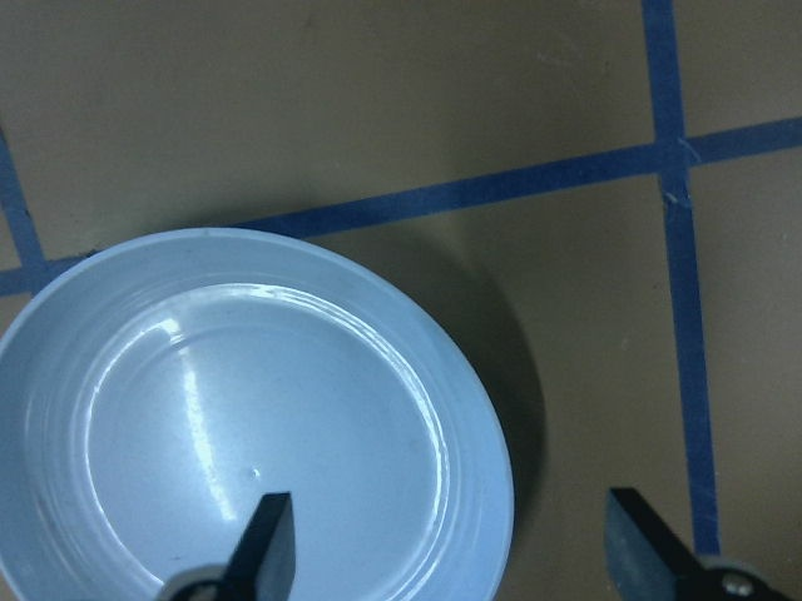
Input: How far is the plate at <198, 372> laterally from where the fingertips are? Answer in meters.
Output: 0.091 m to the left
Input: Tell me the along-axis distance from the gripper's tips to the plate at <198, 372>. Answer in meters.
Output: 0.064 m
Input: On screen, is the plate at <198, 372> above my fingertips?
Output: yes
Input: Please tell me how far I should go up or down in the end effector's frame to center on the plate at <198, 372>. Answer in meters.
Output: 0.025 m up
